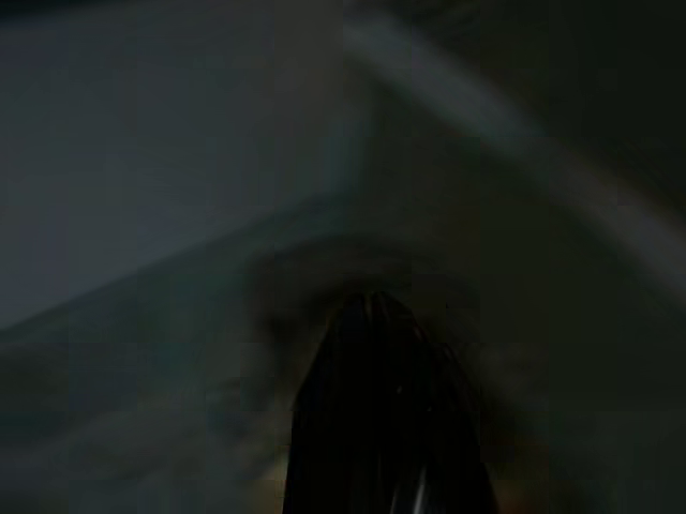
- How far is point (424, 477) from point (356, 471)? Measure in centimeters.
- Roughly 1.0cm.
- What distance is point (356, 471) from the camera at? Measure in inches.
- Roughly 2.5in.
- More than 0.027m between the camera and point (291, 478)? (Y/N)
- Y.
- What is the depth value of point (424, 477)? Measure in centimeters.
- Roughly 6.4cm.
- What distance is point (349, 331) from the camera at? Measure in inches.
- Roughly 3.4in.
